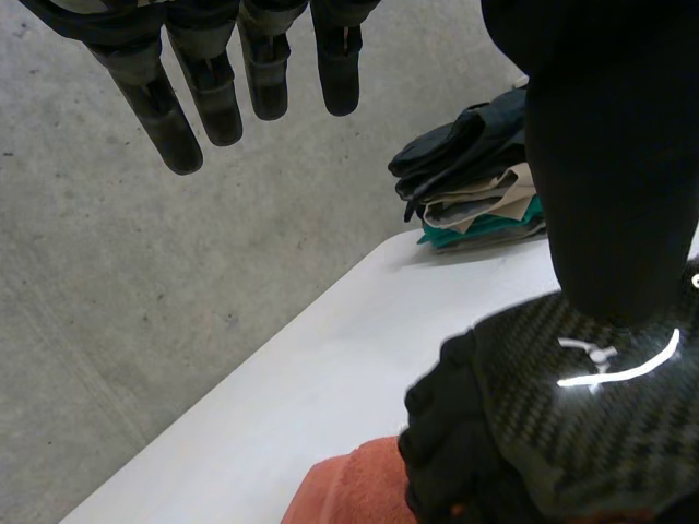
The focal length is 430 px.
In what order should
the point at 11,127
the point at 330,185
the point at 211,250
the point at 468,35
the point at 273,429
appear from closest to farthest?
the point at 273,429 < the point at 11,127 < the point at 211,250 < the point at 330,185 < the point at 468,35

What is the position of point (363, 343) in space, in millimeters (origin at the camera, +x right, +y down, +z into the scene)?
(16, 102, 562)

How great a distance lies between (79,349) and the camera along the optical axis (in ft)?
1.873

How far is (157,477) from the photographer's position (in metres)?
0.508

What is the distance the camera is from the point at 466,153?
1.843 ft

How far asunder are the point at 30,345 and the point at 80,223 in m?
0.172

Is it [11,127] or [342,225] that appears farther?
[342,225]

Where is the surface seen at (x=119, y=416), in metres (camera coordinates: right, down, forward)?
(-0.322, 0.210, 0.593)

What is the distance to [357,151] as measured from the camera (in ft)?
3.249

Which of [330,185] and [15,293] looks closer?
[15,293]

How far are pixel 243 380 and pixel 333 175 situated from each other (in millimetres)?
480

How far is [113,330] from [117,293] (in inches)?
2.08

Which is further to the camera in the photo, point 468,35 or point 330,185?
point 468,35

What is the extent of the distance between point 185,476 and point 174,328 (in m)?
0.245

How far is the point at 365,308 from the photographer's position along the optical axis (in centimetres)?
67.3

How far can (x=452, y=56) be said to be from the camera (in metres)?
1.345

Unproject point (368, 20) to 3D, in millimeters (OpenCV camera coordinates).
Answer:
(46, -626, 1083)

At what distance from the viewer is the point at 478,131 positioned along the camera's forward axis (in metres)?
0.559

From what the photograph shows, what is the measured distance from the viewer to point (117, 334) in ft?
1.985

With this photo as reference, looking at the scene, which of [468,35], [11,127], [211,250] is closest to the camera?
[11,127]

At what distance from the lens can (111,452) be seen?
58.1 cm

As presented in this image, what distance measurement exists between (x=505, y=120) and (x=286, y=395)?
0.441m

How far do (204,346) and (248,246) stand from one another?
0.190 metres
